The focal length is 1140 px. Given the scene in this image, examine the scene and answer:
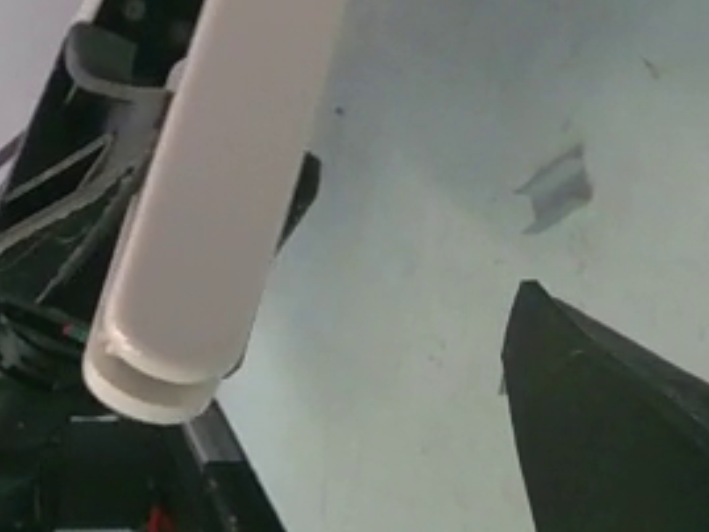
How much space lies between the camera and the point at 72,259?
11.26 inches

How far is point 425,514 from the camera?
39.0cm

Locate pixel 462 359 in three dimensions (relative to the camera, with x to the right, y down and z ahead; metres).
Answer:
(0.032, 0.029, 0.372)

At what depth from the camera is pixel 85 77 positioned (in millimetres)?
325

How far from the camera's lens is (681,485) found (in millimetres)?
102

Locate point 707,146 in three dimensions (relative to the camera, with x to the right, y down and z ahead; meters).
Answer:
(0.081, -0.029, 0.277)

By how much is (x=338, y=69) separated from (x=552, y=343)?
35.1 centimetres

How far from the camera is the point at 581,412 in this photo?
12.6cm

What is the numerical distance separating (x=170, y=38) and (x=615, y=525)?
0.988 ft

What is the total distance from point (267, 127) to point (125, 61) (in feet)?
0.463

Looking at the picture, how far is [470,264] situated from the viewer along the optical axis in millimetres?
372

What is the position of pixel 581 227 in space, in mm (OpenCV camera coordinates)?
(60, -11, 319)

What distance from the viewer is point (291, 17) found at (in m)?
0.230

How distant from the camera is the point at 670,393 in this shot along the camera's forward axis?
0.110 m

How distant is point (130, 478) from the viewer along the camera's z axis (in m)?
0.636
